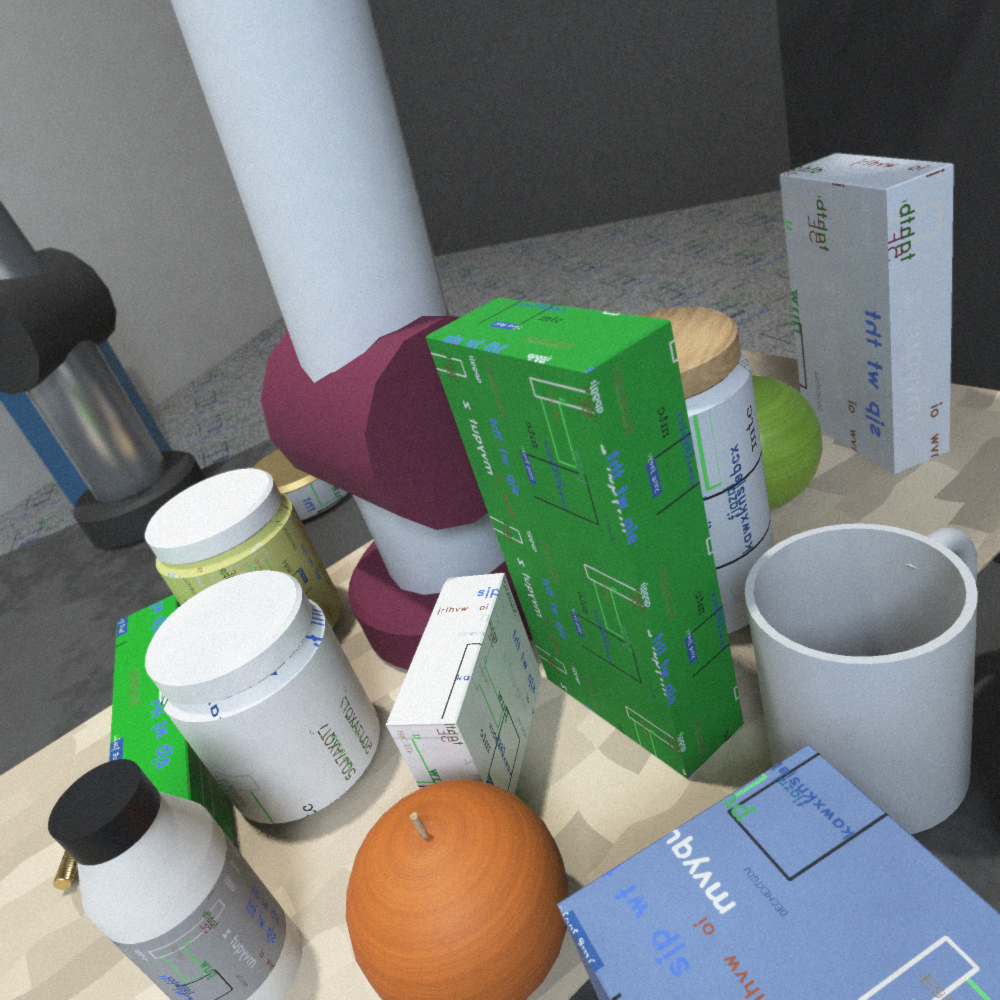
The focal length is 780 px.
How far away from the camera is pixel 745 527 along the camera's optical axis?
1.133ft

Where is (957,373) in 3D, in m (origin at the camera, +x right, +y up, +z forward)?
(0.471, 0.130, 0.799)

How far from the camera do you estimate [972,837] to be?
0.268 metres

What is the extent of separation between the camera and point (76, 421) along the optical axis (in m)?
0.621

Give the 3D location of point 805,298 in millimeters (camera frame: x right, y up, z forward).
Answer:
(180, 119, 458)

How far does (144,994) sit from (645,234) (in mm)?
3201

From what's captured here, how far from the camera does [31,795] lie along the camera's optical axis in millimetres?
426

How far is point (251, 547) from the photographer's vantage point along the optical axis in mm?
415

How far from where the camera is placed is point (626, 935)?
21.5cm

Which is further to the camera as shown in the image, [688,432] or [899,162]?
[899,162]

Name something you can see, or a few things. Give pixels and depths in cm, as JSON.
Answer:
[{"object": "box", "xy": [873, 301], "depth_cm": 40.1}, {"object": "mug", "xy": [872, 700], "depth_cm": 24.0}]

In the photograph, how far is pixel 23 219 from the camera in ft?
8.711

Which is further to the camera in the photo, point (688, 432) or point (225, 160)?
point (225, 160)

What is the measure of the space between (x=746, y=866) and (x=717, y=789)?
0.295ft

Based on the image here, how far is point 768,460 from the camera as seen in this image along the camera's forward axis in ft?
1.325

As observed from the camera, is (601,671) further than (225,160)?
No

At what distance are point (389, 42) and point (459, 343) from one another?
366.8cm

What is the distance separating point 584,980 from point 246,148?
0.335 metres
